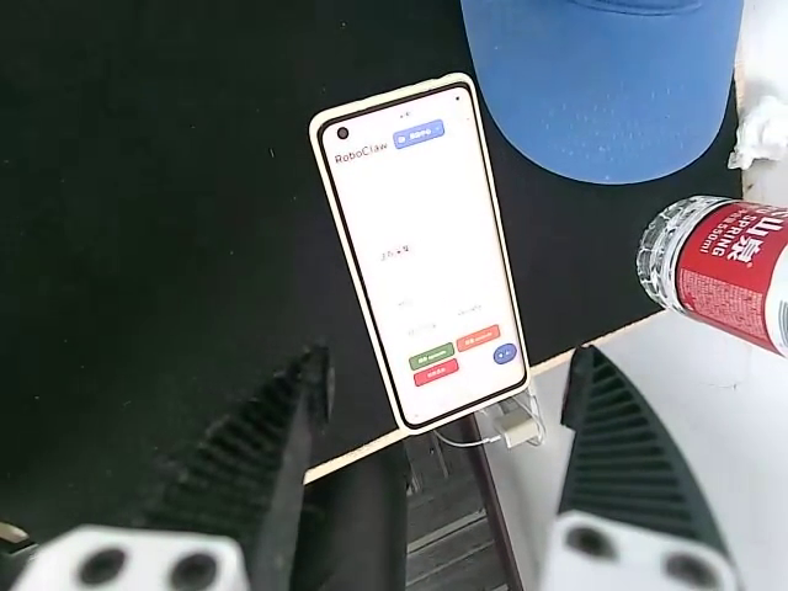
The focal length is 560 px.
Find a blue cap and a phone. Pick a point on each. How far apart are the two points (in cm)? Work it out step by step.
Blue cap: at (603, 73), depth ≈ 23.7 cm
Phone: at (419, 246), depth ≈ 26.3 cm
Gap in the image plane ≈ 10.4 cm
Depth gap = 26.3 - 23.7 = 2.6 cm
Distance = √(gap in the image plane² + depth gap²) = √(10.4² + 2.6²) = 10.7 cm
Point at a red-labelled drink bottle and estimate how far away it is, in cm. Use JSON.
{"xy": [728, 265], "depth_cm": 25.3}
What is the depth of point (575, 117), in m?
0.25
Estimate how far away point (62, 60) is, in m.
0.20
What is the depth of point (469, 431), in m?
1.21
